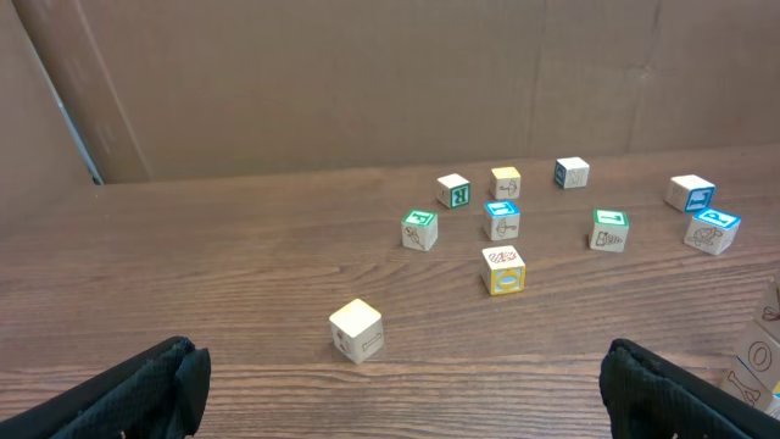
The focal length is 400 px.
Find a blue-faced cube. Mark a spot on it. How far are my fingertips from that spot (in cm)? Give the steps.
Where the fingertips would meet: at (387, 361), depth ≈ 9.5 cm
Blue-faced cube: at (713, 227), depth ≈ 36.7 cm
Forward = object depth - fingertip depth = 36.7 - 9.5 = 27.2 cm
Right of the fingertips ≈ 30.3 cm
Down from the fingertips ≈ -2.8 cm
Straight-line distance = sqrt(forward^2 + right^2 + down^2) = sqrt(27.2^2 + 30.3^2 + (-2.8)^2) = 40.8 cm
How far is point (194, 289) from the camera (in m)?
0.395
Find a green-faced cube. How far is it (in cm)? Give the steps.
Location: (611, 220)
Edge pixels: (607, 251), (612, 211)
Size in the image = sqrt((612 - 607)^2 + (251 - 211)^2) = 40 px
Physical size ≈ 4.0 cm
Depth = focal length * physical size / size in the image = 400 * 4.0 / 40 = 40.0 cm
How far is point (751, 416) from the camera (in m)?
0.060
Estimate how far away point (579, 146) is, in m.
0.600
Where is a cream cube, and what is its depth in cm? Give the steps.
Location: (356, 321)
Edge pixels: (343, 308), (373, 352)
Size in the image = sqrt((373 - 343)^2 + (352 - 308)^2) = 53 px
Physical size ≈ 4.1 cm
Depth = focal length * physical size / size in the image = 400 * 4.1 / 53 = 30.9 cm
